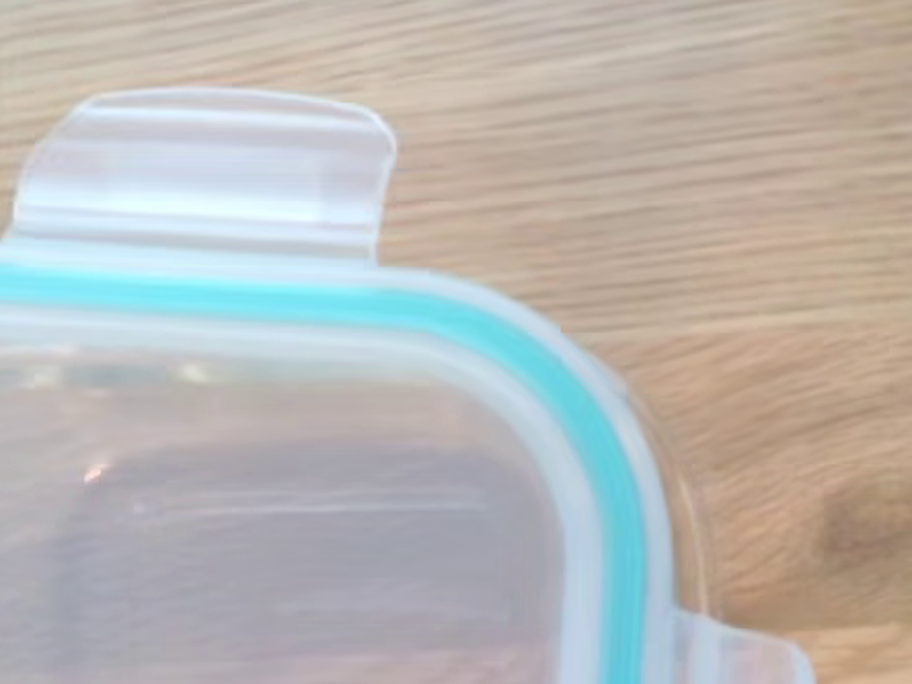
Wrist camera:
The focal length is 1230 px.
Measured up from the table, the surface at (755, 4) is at 0.000 m.
